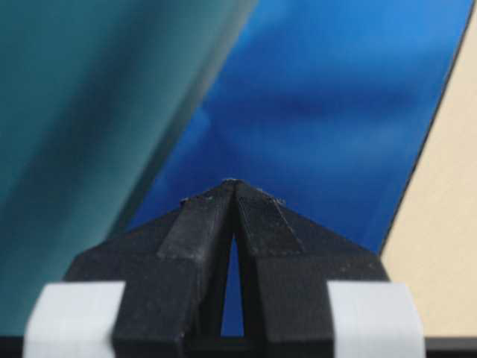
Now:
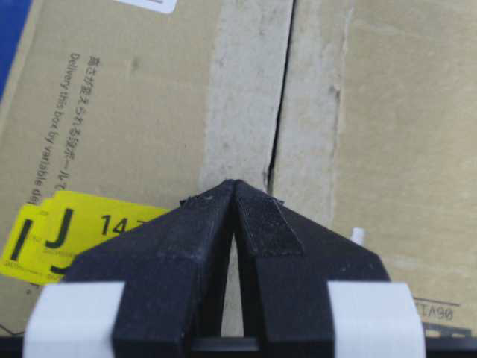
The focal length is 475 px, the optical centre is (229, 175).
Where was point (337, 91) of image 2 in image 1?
out of view
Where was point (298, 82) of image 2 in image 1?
out of view
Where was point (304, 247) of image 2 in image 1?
on the gripper
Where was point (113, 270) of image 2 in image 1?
on the gripper
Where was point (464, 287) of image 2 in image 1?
out of view
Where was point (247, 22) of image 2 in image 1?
out of view
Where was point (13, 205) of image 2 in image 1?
out of view
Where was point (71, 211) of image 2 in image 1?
out of view
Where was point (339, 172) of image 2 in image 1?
out of view
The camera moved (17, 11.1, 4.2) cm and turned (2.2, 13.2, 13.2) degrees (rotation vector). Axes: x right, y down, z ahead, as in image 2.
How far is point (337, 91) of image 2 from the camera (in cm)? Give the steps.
Match in image 1: out of view, so can't triangulate
Depth by eye ≈ 19.9 cm
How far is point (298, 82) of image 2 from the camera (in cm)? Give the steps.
Match in image 1: out of view, so can't triangulate
Depth by eye ≈ 19.8 cm
